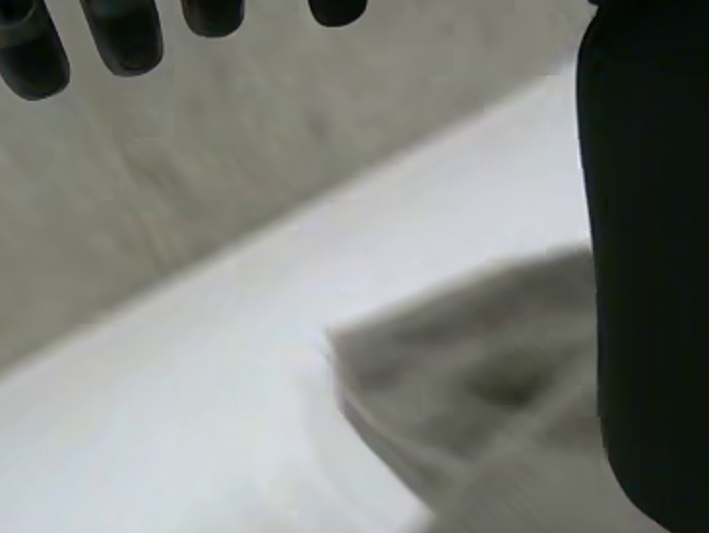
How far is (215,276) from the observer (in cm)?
73.7

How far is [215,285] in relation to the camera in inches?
27.81

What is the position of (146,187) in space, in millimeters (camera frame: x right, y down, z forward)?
(-204, -77, 752)

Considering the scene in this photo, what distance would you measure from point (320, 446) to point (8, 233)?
0.435m

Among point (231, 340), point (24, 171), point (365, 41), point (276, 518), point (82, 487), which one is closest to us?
point (276, 518)

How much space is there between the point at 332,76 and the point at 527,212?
331mm

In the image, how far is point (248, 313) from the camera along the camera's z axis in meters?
0.613

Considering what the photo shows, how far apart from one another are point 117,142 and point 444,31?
39.7 centimetres

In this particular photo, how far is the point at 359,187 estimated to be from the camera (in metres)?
0.836

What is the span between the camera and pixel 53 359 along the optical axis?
2.258ft

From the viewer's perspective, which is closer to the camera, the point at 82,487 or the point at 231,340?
the point at 82,487

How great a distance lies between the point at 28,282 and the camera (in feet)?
2.337

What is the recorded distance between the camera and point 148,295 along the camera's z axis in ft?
2.486

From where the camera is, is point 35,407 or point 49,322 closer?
point 35,407

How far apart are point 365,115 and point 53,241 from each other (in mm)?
358

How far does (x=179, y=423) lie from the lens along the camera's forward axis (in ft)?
1.591

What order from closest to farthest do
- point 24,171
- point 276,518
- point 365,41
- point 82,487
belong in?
point 276,518 → point 82,487 → point 24,171 → point 365,41

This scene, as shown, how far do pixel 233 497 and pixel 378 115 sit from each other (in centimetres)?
56.3

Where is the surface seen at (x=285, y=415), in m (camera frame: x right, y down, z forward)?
(-0.041, 0.089, 0.448)

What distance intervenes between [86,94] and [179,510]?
45.4 centimetres

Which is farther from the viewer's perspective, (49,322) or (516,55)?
(516,55)

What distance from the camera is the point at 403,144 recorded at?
0.889m

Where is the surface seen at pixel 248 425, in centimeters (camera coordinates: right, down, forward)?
(-6.3, 9.5, 45.1)
